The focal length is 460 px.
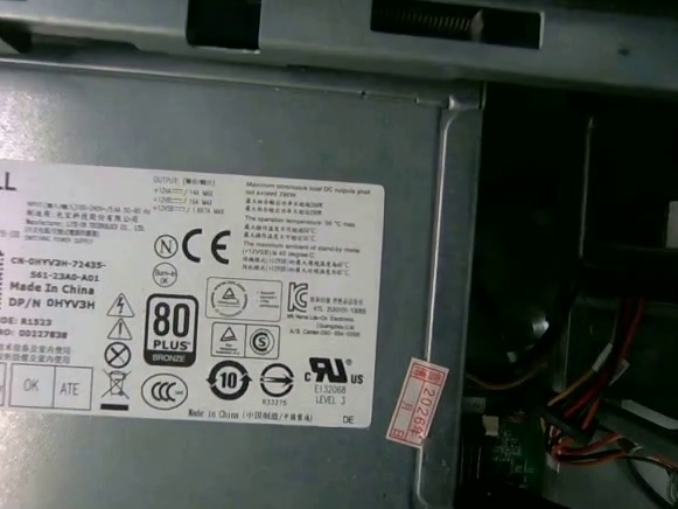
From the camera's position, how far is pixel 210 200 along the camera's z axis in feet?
0.261

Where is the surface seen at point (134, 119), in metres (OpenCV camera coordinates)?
(-0.035, -0.023, 0.079)

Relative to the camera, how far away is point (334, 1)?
0.223 feet

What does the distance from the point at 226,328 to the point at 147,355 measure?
14 millimetres

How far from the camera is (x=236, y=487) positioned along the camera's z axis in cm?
7.9

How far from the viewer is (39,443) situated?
77mm

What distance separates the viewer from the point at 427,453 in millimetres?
81

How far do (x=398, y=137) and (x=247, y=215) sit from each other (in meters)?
0.030

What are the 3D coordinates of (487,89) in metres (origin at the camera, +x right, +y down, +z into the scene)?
(0.027, -0.030, 0.084)

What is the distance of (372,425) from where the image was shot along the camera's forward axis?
8.1cm

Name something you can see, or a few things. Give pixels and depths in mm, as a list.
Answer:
- white paper label (163, 295): 79 mm
- power supply (198, 132): 79 mm

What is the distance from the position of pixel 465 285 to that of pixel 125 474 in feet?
0.223

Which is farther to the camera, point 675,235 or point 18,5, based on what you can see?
point 675,235

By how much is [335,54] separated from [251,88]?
0.018 m

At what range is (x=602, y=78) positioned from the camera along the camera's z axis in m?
0.075

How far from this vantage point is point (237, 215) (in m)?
0.080
